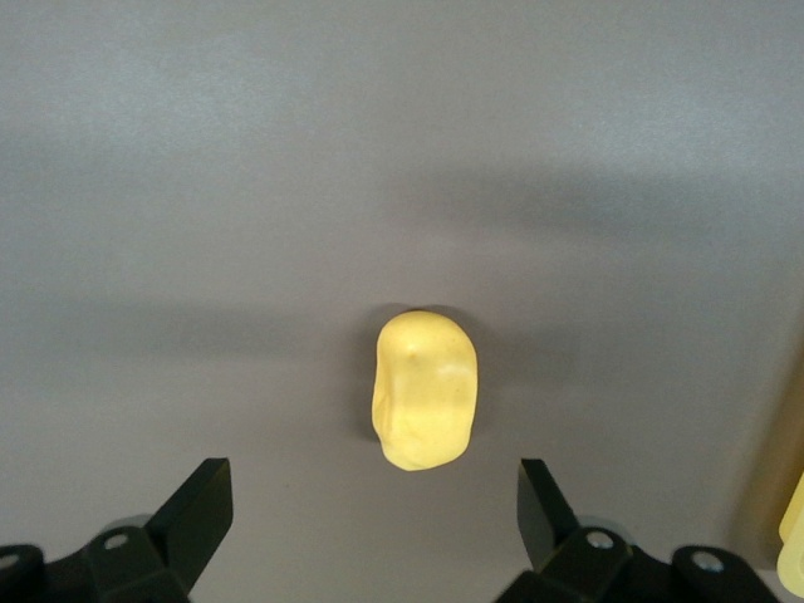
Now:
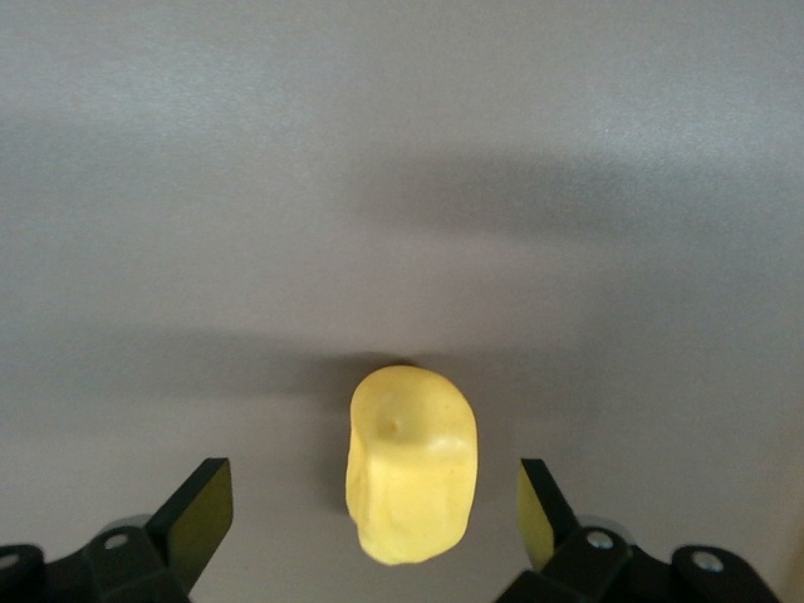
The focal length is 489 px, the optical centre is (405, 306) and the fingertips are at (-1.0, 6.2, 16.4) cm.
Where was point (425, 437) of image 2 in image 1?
[435, 363]
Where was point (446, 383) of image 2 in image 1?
[452, 324]
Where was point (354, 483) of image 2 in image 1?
[380, 402]
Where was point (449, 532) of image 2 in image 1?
[455, 439]
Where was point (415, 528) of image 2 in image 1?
[428, 436]
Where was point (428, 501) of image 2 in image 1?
[438, 414]
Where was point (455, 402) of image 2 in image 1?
[460, 337]
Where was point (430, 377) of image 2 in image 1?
[439, 319]
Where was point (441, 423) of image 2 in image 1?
[448, 352]
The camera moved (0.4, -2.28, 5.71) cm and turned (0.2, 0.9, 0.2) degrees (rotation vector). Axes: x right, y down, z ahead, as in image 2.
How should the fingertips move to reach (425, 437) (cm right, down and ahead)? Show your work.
Match in image 1: (435, 363)
Lens distortion: small
With the camera's turn undone = (435, 363) rotated by (-0.2, -0.9, -0.2) degrees = (428, 365)
Shift in y = 365 − 437 = -72 px
Pixels from centre = 365 − 306 = 59 px
Depth = (focal length × move down − pixels from centre × move ahead) / shift = (489 × (-2.28) − 59 × 5.71) / (-72) = (-1114.92 − 336.89) / (-72) = -1451.81 / (-72) = 20.2 cm
Right of the camera = (x − centre x) × depth / focal length = (425 − 405) × 20.2 / 489 = 0.8 cm
Down from the camera = (y − centre y) × depth / focal length = (437 − 306) × 20.2 / 489 = 5.4 cm
From the fingertips = (right, down, depth) − fingertips = (0.8, 5.4, 20.2) − (-1.0, 6.2, 16.4) = (1.8, -0.8, 3.8) cm
Would closing now pinch that exact spot? no
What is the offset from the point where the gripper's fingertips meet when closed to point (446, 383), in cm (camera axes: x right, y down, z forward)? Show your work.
Match in image 1: (452, 324)
Lens distortion: small
With the camera's turn undone = (452, 324) rotated by (-0.2, -0.9, -0.2) degrees = (444, 326)
Shift in y = 326 − 383 = -57 px
Pixels from centre = 326 − 306 = 20 px
Depth = (focal length × move down − pixels from centre × move ahead) / shift = (489 × (-2.28) − 20 × 5.71) / (-57) = (-1114.92 − 114.2) / (-57) = -1229.12 / (-57) = 21.6 cm
Right of the camera = (x − centre x) × depth / focal length = (446 − 405) × 21.6 / 489 = 1.8 cm
Down from the camera = (y − centre y) × depth / focal length = (383 − 306) × 21.6 / 489 = 3.4 cm
From the fingertips = (right, down, depth) − fingertips = (1.8, 3.4, 21.6) − (-1.0, 6.2, 16.4) = (2.8, -2.8, 5.2) cm
Would closing now pinch that exact spot? no
